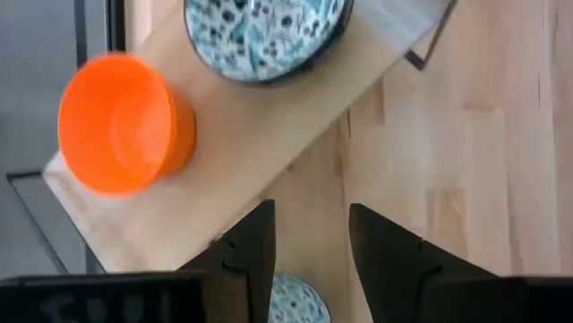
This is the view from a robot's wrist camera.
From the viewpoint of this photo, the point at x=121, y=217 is 29.9 cm away.
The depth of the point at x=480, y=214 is 33.9 cm.
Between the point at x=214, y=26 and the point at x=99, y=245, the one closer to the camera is the point at x=214, y=26.
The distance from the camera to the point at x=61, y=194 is 32.1 cm.
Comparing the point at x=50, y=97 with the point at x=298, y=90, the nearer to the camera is the point at x=298, y=90.
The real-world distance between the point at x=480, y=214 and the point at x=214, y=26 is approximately 34.7 cm.
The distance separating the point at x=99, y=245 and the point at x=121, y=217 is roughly 4.2 cm.
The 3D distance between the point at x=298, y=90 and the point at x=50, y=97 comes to 184.7 cm.
